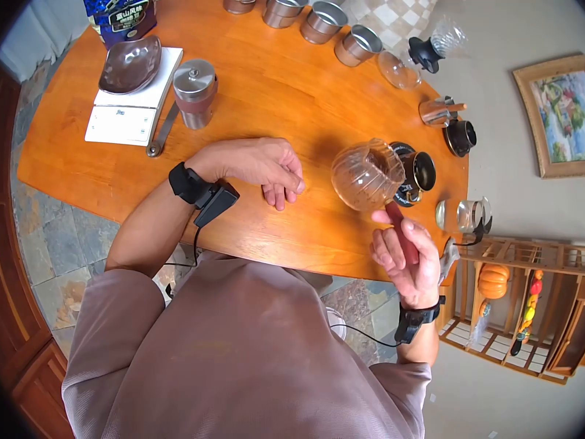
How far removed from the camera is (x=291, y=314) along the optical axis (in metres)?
0.29

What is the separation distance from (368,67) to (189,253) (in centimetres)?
61.6

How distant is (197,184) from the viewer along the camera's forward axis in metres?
0.26

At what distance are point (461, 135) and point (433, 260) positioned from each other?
0.51 metres

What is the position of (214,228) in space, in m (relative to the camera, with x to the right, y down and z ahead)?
(-0.120, 0.014, 0.333)

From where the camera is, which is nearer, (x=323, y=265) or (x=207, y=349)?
(x=207, y=349)

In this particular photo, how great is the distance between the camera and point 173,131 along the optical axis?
29.8cm

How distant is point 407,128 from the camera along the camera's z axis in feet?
1.53

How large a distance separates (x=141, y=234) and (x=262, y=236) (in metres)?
0.19

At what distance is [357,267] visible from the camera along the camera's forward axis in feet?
1.39

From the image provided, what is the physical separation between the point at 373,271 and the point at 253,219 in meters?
0.27

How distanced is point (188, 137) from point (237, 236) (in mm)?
175

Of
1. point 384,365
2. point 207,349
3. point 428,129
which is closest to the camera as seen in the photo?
point 207,349

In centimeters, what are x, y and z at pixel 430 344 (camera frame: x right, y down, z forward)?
(24.0, 22.5, 29.5)

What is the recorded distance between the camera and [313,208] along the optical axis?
388 mm

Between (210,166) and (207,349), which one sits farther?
(210,166)

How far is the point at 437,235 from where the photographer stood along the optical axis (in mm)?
520

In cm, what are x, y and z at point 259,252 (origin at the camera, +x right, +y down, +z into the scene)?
(-5.3, 5.4, 36.0)

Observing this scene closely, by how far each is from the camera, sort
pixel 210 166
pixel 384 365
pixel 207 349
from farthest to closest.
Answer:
pixel 384 365 → pixel 210 166 → pixel 207 349

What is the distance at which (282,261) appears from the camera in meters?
0.37

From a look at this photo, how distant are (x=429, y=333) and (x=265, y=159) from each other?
1.243 ft

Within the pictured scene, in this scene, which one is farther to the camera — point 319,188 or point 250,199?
point 319,188

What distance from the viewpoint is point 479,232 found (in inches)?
15.62
